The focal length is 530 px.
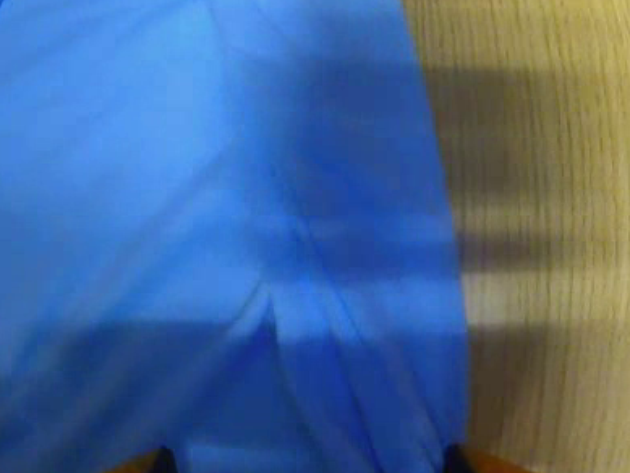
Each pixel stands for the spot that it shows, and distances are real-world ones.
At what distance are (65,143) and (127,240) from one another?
1.77 inches

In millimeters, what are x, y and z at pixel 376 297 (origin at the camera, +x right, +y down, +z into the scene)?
(17, 19, 139)

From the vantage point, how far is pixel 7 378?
15.3cm

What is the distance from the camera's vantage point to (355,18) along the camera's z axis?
145mm

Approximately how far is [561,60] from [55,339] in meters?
0.188

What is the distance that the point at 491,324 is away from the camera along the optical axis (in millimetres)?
136

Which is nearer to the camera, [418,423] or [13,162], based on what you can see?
[418,423]

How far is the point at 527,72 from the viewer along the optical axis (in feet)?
0.456

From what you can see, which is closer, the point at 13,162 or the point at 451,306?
the point at 451,306

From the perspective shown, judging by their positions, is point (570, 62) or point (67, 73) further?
point (67, 73)

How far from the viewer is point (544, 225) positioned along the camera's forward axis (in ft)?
0.443

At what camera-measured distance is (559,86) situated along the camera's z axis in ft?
0.450

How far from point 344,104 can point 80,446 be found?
0.149m

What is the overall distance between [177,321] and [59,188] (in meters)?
0.064

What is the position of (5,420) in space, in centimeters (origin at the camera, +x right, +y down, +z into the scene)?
(-11.0, 7.4, 15.1)

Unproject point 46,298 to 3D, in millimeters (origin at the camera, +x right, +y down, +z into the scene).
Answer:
(-88, 23, 154)

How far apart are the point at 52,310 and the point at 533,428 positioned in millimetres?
155

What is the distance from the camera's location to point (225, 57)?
148 mm

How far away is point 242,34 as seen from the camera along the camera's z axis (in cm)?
14.7

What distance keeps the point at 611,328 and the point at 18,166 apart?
0.650 feet

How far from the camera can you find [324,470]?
0.138 meters
